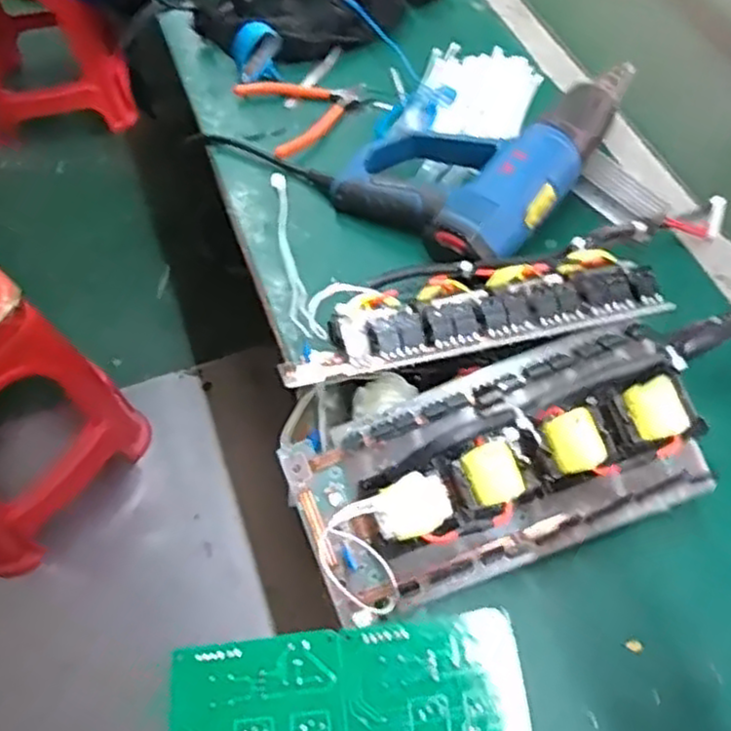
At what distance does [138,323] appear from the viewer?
160.0 cm

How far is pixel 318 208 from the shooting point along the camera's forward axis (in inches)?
29.70

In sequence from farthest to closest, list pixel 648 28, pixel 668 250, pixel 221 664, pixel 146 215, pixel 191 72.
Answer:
pixel 146 215 > pixel 648 28 > pixel 191 72 > pixel 668 250 > pixel 221 664

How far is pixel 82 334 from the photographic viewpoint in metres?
1.524

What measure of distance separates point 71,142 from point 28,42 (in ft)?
1.155

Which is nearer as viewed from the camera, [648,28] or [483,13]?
[483,13]

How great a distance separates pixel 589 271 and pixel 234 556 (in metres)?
0.988

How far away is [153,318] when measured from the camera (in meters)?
1.617

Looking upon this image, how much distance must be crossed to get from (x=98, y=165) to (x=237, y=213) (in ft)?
4.261

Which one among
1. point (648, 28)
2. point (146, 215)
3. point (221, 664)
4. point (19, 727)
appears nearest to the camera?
point (221, 664)

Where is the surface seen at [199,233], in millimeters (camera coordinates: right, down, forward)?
(-388, -308, 1714)

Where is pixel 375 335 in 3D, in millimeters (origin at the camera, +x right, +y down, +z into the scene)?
(7, -22, 532)

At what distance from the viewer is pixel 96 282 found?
65.70 inches

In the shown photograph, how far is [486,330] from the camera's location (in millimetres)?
534

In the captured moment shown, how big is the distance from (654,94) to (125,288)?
115.3 centimetres

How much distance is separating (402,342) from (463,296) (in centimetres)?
6.6

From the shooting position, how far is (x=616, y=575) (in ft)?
1.774

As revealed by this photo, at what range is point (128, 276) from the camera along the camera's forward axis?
1.689 metres

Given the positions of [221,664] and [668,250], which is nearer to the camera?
[221,664]

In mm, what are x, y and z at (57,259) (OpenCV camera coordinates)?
(-706, -243, 1688)

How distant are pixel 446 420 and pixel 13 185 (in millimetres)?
1605

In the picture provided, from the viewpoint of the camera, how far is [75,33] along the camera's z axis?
5.968 ft

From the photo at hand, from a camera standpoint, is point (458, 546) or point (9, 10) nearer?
point (458, 546)
